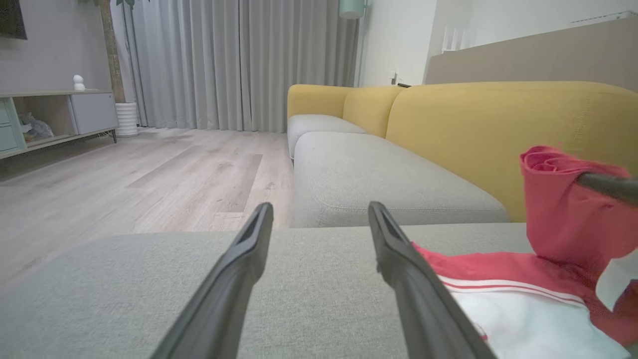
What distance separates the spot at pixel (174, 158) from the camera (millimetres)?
1994

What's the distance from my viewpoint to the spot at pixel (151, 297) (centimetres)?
24.6

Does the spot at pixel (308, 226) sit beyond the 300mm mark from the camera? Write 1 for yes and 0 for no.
1

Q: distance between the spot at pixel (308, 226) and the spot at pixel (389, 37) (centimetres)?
243.5

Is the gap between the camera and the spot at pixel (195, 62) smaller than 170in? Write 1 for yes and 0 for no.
1

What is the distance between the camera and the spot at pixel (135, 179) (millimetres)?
1504

